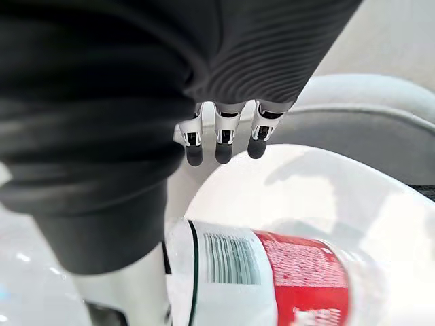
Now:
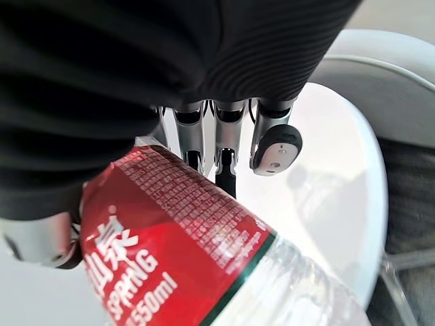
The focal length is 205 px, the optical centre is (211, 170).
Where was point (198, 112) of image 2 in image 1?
on the gripper
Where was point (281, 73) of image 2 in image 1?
on the gripper
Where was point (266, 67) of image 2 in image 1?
on the gripper
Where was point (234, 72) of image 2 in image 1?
on the gripper
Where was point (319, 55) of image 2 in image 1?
on the gripper
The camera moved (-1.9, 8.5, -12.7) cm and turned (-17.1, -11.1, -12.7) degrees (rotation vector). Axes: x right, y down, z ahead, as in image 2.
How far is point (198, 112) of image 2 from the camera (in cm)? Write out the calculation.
Same point in image 1: it moves with the camera, so can't triangulate
Estimated depth ≈ 11.5 cm
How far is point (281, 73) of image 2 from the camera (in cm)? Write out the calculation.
Same point in image 1: it moves with the camera, so can't triangulate
Estimated depth ≈ 6.8 cm
